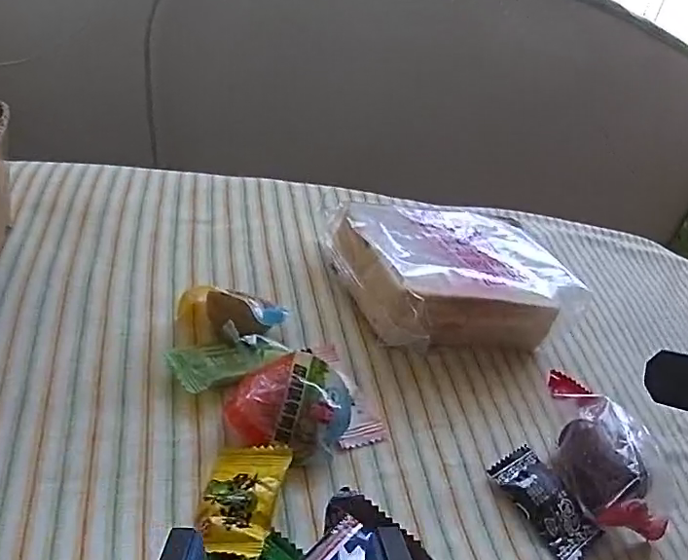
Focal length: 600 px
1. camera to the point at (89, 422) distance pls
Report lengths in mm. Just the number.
190
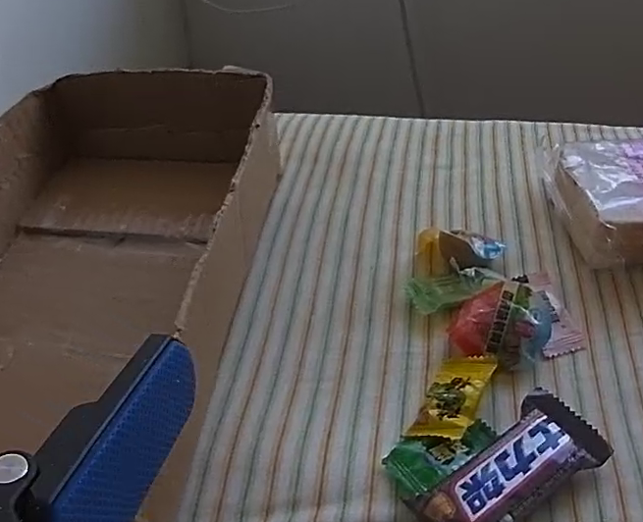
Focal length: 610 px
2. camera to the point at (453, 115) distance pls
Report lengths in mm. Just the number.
755
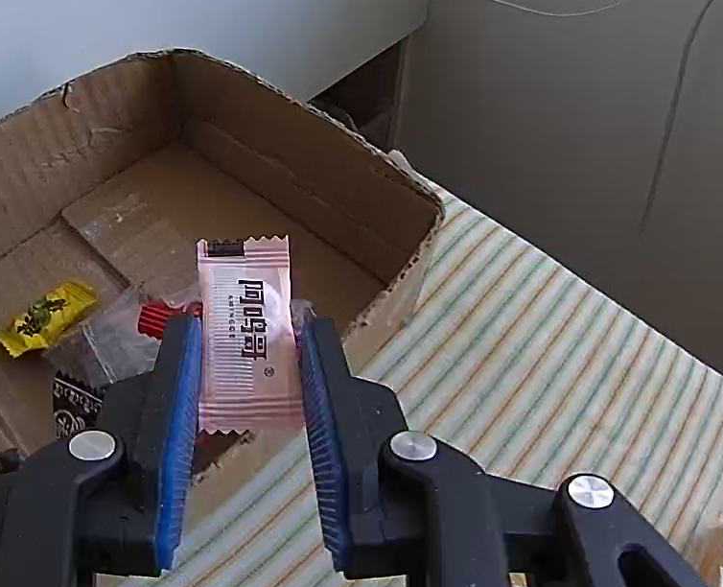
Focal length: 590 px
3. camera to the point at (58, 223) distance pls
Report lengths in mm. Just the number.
259
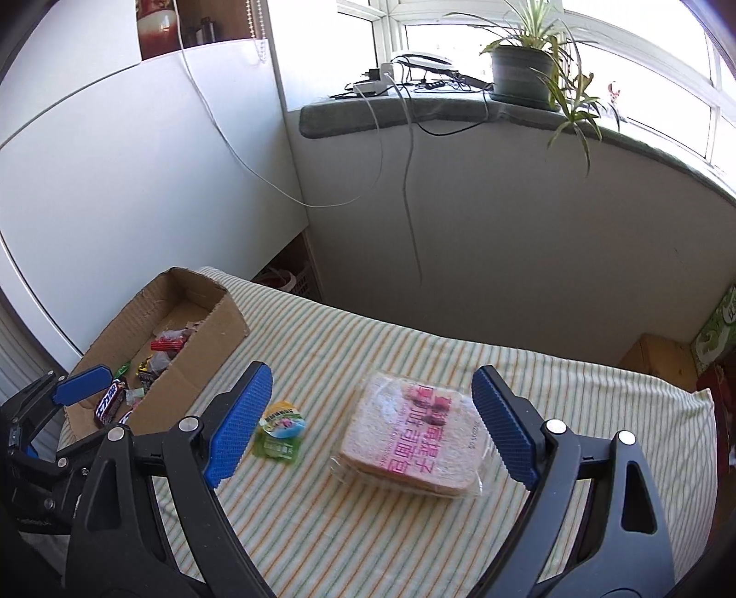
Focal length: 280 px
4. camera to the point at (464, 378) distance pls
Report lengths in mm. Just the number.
243
